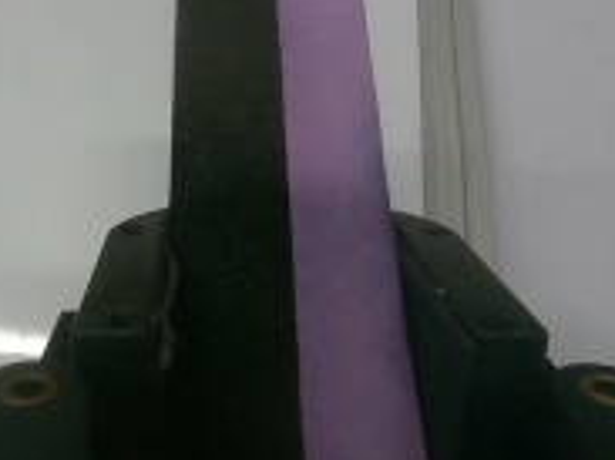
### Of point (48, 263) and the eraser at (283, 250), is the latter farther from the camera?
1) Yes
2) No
2

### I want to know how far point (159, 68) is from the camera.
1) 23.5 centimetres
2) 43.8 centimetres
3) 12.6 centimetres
1

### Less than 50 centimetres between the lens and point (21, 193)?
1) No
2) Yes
2

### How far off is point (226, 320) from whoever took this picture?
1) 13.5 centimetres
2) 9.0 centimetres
2

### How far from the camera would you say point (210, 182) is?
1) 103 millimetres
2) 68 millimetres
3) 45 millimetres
1

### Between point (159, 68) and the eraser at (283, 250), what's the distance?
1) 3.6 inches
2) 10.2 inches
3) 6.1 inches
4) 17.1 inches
3

